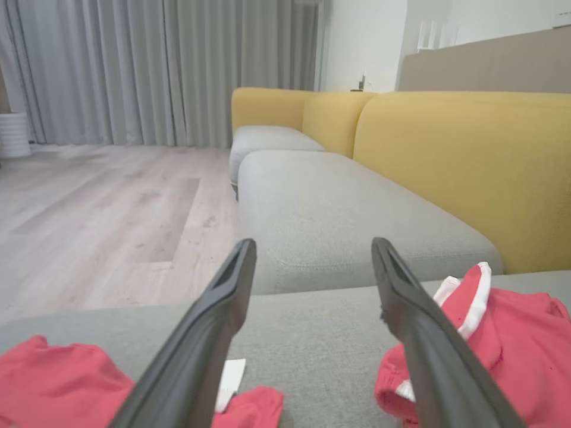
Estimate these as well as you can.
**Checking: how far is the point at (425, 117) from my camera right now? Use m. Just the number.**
0.981

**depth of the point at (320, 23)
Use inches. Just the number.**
124.8

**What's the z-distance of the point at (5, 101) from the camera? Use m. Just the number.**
2.493

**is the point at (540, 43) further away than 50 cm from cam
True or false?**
True.

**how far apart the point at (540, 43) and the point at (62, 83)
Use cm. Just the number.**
387.5

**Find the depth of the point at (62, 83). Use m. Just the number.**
3.096

